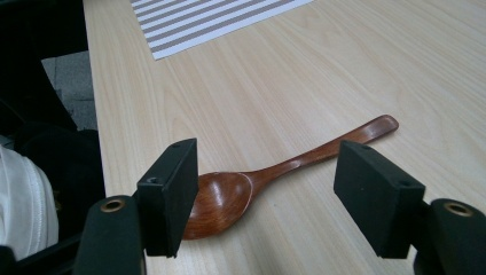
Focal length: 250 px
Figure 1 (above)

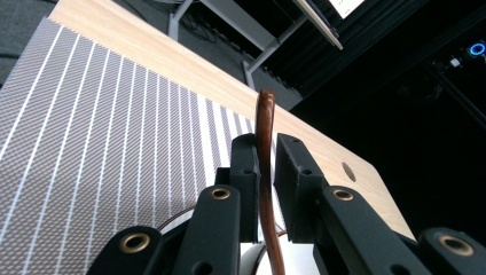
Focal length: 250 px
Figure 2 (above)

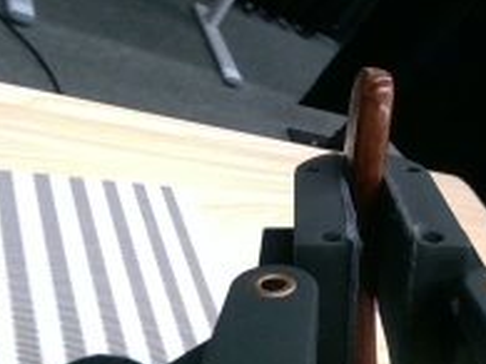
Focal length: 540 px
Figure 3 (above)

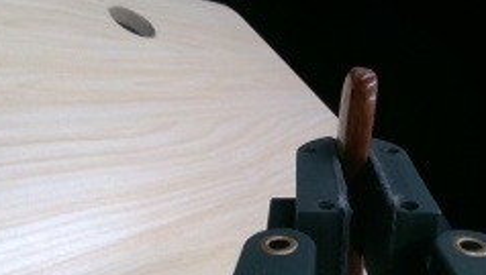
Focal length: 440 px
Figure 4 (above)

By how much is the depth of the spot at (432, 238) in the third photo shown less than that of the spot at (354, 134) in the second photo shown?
1.678 m.

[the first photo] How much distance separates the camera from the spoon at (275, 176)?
0.166 m.

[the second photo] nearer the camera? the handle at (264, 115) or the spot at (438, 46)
The handle at (264, 115).

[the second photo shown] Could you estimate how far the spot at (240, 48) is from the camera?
2.519 m.

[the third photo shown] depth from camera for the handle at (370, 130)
0.093 m.

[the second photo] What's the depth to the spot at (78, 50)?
0.213 m.

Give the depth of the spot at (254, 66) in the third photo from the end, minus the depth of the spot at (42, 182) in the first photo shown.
1.981 m.

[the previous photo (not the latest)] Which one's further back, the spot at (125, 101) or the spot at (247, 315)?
The spot at (125, 101).

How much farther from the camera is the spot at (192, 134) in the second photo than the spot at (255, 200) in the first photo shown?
0.085 m.

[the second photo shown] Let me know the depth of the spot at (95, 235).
0.146 m.

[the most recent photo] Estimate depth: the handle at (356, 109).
0.093 m.

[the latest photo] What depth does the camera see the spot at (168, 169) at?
0.337 m.

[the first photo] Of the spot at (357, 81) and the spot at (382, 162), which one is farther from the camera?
The spot at (357, 81).

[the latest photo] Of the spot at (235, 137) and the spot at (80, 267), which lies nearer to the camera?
The spot at (80, 267).

